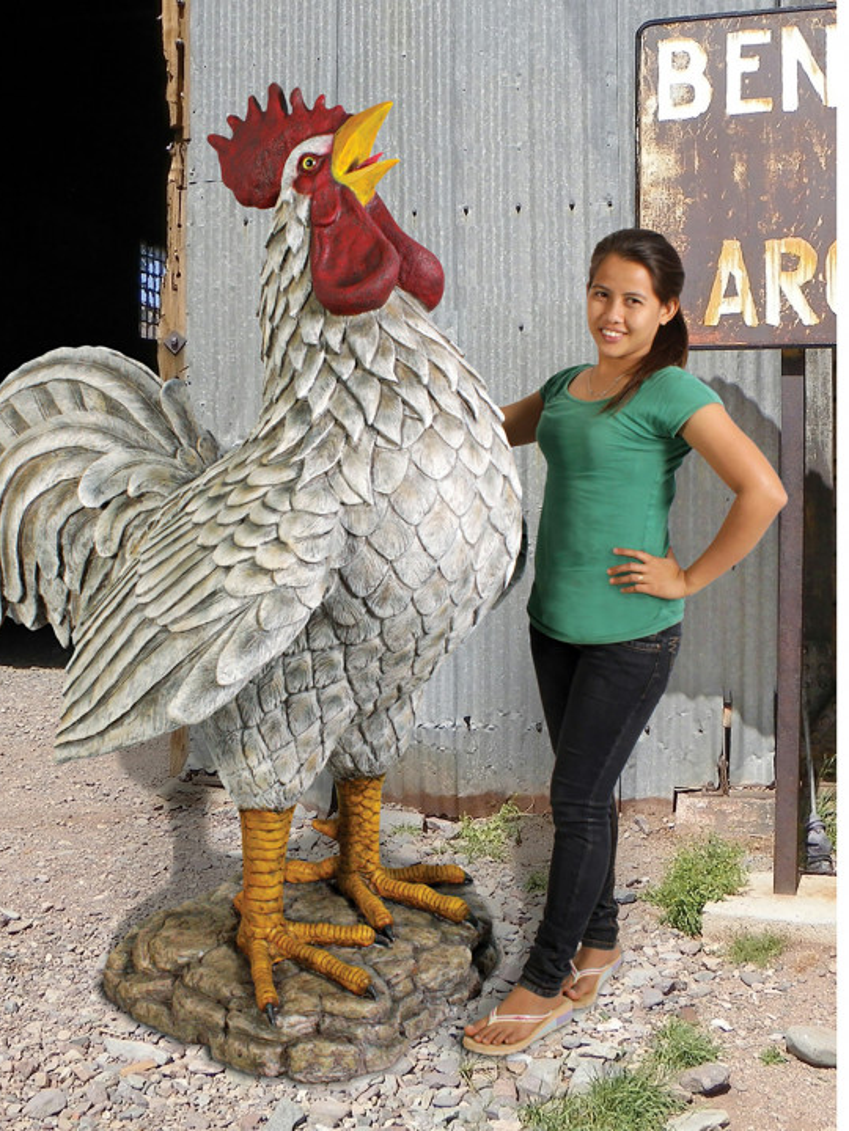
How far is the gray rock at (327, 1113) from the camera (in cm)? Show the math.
Edge pixels: (308, 1111), (351, 1111)
Real size ≈ 8.0 cm
Size in the image = 351 - 308 = 43 px
Focal length ≈ 1030 px
Distance = focal length × real size / size in the image = 1030 × 8.0 / 43 = 191.6 cm
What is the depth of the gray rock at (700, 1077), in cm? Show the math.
Edge pixels: (678, 1085), (731, 1073)
Real size ≈ 10.2 cm
Size in the image = √((731 - 678)² + (1085 - 1073)²) = 54 px
Distance = focal length × real size / size in the image = 1030 × 10.2 / 54 = 194.6 cm
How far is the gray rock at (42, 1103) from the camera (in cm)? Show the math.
Edge pixels: (22, 1111), (66, 1095)
Real size ≈ 8.9 cm
Size in the image = √((66 - 22)² + (1111 - 1095)²) = 47 px
Distance = focal length × real size / size in the image = 1030 × 8.9 / 47 = 195.0 cm
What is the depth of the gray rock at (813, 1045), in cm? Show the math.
Edge pixels: (786, 1047), (836, 1047)
Real size ≈ 10.0 cm
Size in the image = 836 - 786 = 50 px
Distance = focal length × real size / size in the image = 1030 × 10.0 / 50 = 206.0 cm
